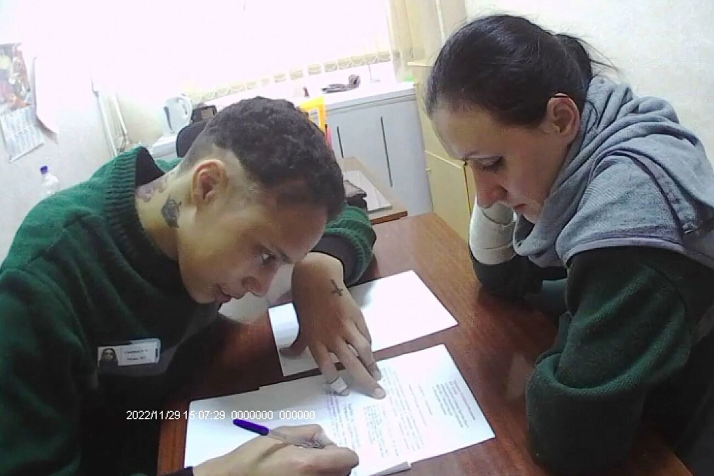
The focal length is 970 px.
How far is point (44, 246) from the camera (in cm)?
133.1
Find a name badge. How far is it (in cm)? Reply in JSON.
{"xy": [129, 353], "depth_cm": 140.3}
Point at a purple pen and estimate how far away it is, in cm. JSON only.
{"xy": [275, 434], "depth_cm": 125.7}
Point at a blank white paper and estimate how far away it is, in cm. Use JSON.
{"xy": [380, 313], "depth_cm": 155.5}
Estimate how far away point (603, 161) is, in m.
1.25
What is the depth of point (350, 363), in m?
1.39
